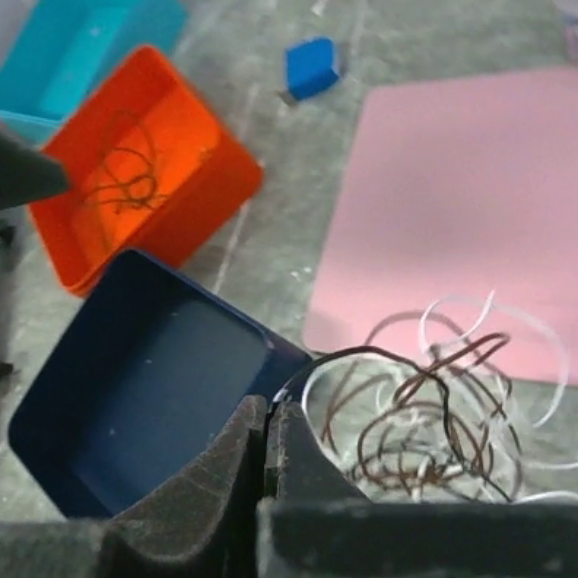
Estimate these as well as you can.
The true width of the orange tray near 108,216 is 20 centimeters.
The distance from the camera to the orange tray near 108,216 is 61 centimeters.
